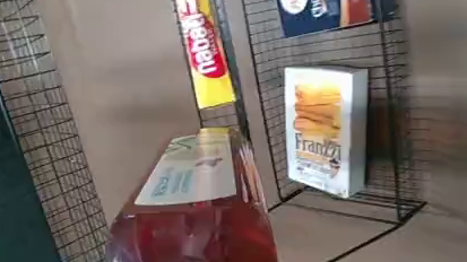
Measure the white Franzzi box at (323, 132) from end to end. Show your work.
True size ≈ 16.1 cm
Edge pixels: (322, 190), (326, 66)
Apparent size = √((326 - 322)² + (190 - 66)²) = 124 px
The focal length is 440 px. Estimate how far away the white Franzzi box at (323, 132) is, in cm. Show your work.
Distance = focal length × true size / apparent size = 440 × 16.1 / 124 = 57.1 cm
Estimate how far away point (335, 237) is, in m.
0.656
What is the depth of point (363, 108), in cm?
51.9
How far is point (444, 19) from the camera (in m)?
0.442
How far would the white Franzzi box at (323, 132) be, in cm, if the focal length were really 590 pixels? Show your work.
Distance = focal length × true size / apparent size = 590 × 16.1 / 124 = 76.6 cm
